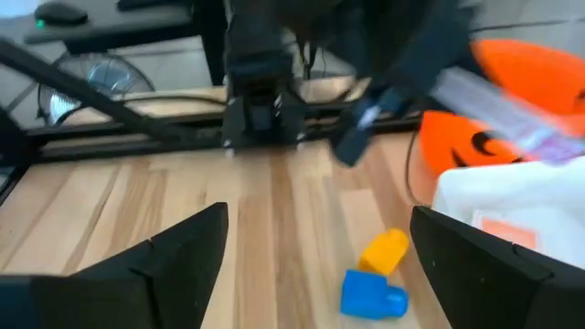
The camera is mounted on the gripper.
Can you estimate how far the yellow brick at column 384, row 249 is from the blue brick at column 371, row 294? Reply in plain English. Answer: Approximately 5.0 centimeters.
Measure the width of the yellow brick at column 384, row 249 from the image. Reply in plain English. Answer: 3.2 centimeters
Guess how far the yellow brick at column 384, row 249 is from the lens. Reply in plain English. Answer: The camera is 29.9 centimeters from the yellow brick at column 384, row 249.
